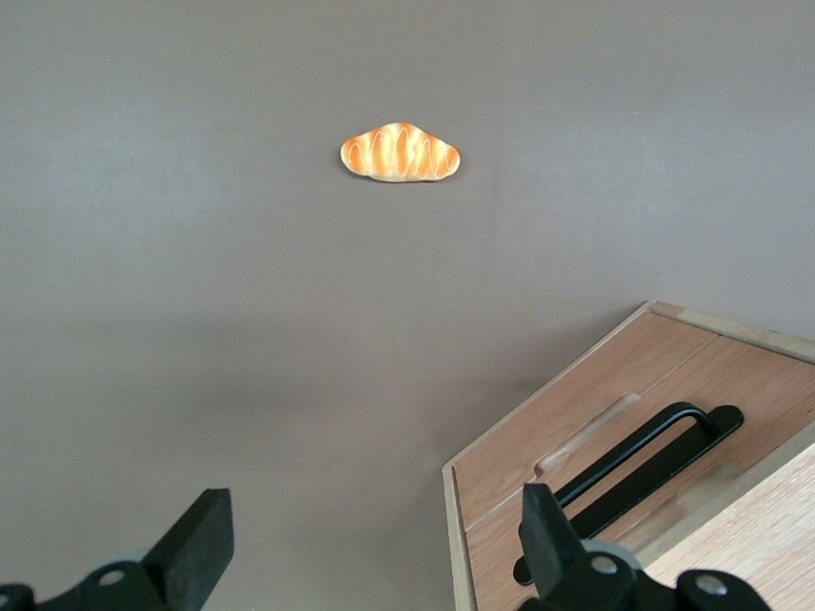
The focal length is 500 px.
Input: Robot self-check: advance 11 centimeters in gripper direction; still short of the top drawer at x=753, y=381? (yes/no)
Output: Yes
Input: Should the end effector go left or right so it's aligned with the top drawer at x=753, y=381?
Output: With respect to the fingers, the top drawer at x=753, y=381 is located on the right.
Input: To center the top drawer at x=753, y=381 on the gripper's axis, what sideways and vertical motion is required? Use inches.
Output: To line the gripper up with the top drawer at x=753, y=381 in its own frame, it should move 10.7 inches to the right and 1.3 inches down.
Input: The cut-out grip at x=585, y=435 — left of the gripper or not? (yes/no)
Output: No
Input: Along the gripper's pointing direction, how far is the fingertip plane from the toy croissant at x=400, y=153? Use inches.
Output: The along-axis distance from the fingertips to the toy croissant at x=400, y=153 works out to 16.5 inches.
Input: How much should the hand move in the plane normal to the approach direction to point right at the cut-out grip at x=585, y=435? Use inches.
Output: To center the cut-out grip at x=585, y=435 on the tool axis, the gripper moves 7.1 inches to the right and 4.5 inches down.
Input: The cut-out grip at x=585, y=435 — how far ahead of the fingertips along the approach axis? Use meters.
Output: Along where the gripper points, the separation between its tips and the cut-out grip at x=585, y=435 is 0.290 meters.
